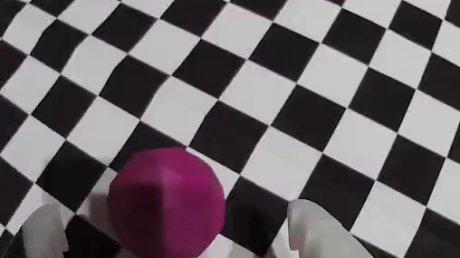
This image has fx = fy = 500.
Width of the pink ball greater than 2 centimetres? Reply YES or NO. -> YES
